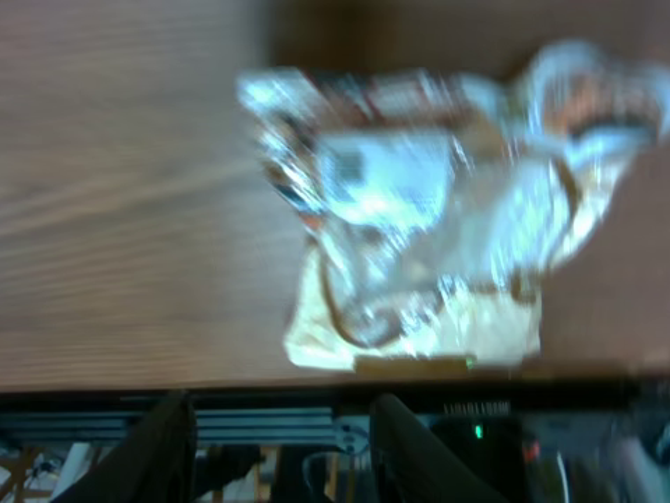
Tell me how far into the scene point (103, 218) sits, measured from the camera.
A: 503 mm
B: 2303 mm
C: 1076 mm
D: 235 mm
D: 235 mm

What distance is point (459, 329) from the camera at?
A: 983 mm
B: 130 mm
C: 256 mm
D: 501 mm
C: 256 mm

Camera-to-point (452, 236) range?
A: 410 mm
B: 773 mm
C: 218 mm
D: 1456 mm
C: 218 mm

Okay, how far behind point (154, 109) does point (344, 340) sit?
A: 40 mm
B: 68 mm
B: 68 mm

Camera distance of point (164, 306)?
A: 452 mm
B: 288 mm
B: 288 mm

